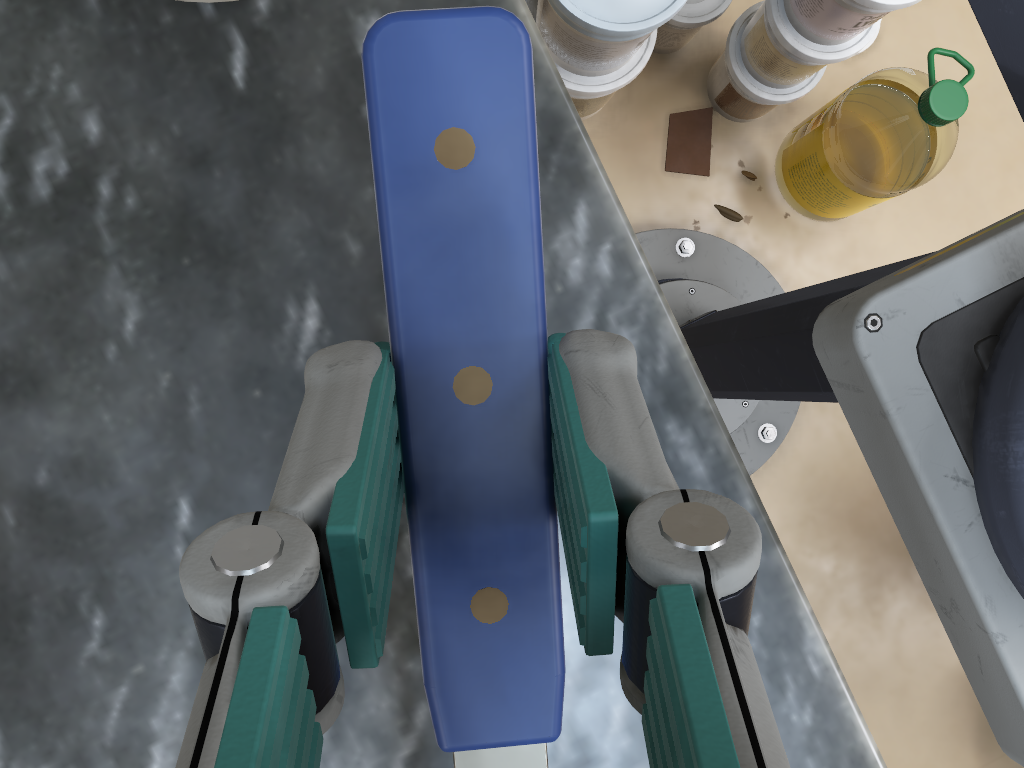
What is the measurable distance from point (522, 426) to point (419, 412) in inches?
0.62

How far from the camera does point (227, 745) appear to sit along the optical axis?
0.266ft

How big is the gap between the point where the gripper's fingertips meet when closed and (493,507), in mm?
11

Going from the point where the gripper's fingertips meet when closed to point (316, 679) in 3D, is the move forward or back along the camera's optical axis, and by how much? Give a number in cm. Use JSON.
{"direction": "back", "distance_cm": 3.0}

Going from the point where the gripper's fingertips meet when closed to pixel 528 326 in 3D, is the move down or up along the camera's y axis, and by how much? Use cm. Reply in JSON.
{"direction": "up", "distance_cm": 1.9}

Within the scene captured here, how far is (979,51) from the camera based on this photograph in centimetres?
129.0

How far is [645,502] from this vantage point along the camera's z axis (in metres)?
0.106

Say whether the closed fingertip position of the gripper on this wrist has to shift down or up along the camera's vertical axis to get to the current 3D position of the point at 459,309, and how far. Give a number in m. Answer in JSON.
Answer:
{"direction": "up", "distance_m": 0.022}

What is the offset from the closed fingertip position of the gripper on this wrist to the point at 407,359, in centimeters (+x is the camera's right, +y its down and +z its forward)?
(-1.0, -1.4, 0.2)

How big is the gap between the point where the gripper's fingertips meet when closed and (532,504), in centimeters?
1.3

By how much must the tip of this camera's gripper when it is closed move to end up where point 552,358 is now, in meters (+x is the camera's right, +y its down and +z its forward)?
(0.012, -0.015, 0.003)

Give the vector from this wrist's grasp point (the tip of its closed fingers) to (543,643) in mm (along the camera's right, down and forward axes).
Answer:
(10, 30, 10)

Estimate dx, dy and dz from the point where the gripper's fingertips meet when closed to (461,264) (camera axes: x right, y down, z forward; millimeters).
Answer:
(-2, -28, 0)

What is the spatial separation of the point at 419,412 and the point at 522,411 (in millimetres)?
16

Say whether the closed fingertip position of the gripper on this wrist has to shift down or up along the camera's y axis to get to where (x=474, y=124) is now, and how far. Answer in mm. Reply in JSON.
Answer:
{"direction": "up", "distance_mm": 48}

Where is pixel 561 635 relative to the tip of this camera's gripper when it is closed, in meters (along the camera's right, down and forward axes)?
(0.013, 0.029, 0.011)

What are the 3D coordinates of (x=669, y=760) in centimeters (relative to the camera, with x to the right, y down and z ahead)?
(1.5, 3.6, 8.9)

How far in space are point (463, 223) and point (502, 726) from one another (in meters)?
0.080

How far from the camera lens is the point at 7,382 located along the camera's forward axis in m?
0.336

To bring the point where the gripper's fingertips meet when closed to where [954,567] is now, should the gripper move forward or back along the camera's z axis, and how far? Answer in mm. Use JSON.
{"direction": "forward", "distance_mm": 118}
